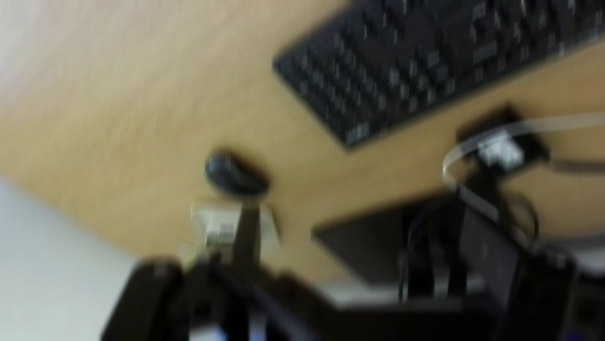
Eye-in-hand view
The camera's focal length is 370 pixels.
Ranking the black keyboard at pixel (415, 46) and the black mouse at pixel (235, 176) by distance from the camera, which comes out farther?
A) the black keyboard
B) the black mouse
B
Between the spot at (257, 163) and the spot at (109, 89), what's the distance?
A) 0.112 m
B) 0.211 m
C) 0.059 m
B
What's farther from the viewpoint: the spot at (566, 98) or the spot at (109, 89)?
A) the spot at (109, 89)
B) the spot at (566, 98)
A
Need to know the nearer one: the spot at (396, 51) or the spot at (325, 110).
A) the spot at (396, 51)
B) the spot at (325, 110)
A
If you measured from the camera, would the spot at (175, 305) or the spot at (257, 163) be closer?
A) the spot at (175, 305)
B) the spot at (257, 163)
A
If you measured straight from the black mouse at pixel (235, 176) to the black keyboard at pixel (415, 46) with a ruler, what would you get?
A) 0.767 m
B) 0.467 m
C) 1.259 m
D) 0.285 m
D
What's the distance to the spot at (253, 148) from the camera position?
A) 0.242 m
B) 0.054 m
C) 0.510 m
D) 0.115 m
C
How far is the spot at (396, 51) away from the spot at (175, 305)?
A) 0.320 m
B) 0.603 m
A
